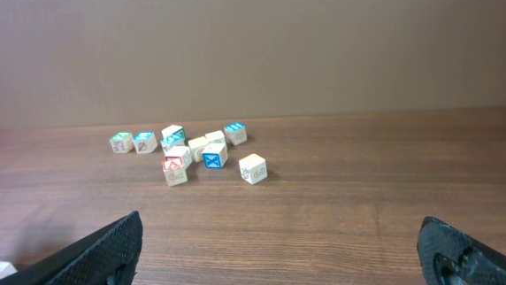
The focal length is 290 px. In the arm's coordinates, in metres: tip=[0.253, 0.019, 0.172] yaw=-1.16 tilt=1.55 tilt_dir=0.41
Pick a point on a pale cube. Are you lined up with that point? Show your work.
Pale cube: at (173, 166)
Spot straight below the gripper: below the picture
Offset right in the picture ≈ -0.178 m
Offset up in the picture ≈ 0.296 m
Picture right, in the arm's axes = (cos(yaw), sin(yaw)) = (cos(-1.16), sin(-1.16)) = (0.399, -0.917)
Picture up, in the arm's axes = (-sin(yaw), cos(yaw)) = (0.917, 0.399)
Move = offset right * picture right + offset up * picture up = -0.178 * (0.399, -0.917) + 0.296 * (0.917, 0.399) = (0.200, 0.281) m
Goal = tip + move = (0.253, 0.019) + (0.200, 0.281) = (0.453, 0.300) m
Distance to move = sqrt(0.200^2 + 0.281^2) = 0.345 m
Lined up (within 0.02 m)? 0.345 >= 0.02, so no
